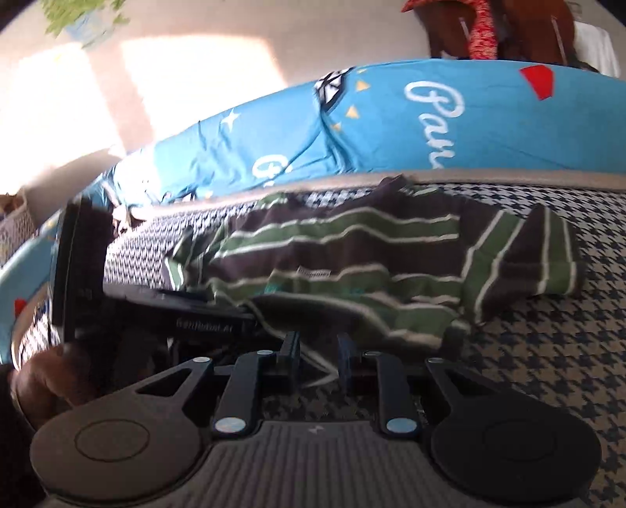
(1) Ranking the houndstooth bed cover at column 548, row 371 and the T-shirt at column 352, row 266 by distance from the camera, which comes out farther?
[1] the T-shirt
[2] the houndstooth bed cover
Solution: [1]
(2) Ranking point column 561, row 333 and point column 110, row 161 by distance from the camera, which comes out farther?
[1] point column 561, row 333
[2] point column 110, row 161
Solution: [2]
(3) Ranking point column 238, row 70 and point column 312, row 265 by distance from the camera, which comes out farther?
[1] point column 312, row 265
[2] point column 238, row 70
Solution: [2]
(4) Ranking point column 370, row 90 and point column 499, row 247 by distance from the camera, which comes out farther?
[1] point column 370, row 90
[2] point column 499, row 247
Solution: [1]
